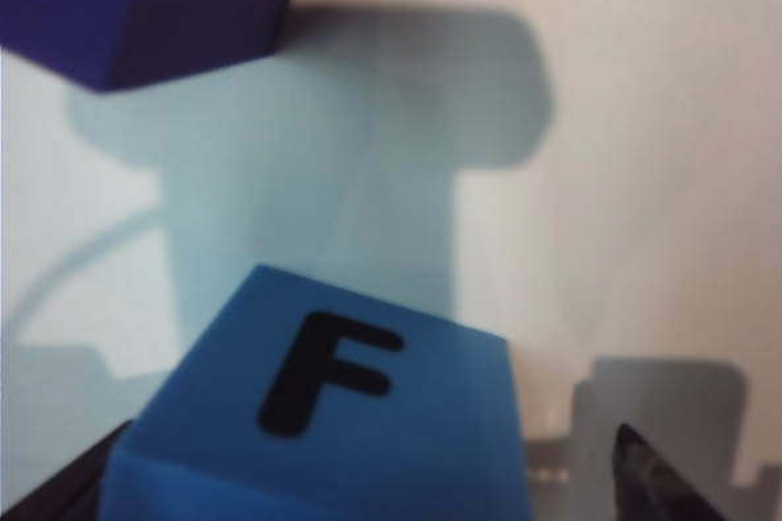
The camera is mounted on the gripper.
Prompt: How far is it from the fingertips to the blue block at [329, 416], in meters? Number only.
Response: 0.017

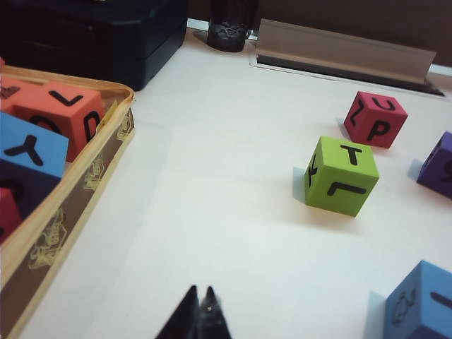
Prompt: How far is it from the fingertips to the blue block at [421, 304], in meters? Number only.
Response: 0.156

